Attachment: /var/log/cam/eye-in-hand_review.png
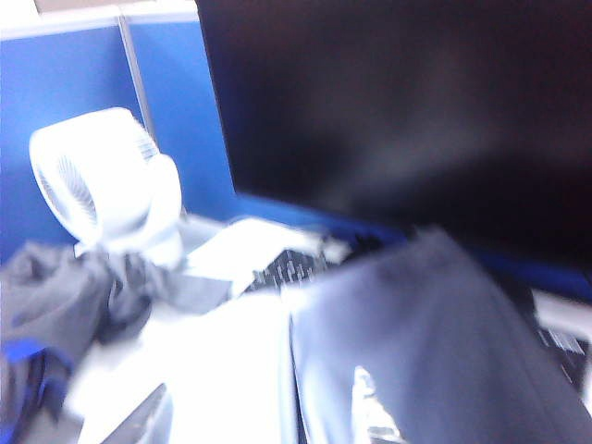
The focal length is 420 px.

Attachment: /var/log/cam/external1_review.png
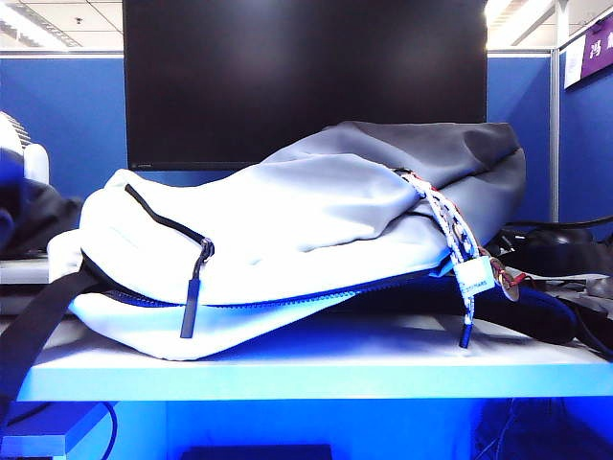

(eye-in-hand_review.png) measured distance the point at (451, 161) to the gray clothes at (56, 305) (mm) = 476
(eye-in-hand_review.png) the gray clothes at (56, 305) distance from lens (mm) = 496
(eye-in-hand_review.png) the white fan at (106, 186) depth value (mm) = 668
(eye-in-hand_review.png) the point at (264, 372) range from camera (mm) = 400
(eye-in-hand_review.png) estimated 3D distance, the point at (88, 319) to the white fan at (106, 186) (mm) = 239
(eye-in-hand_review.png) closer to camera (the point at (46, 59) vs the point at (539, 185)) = point at (539, 185)
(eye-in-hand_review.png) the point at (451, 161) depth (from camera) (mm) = 444
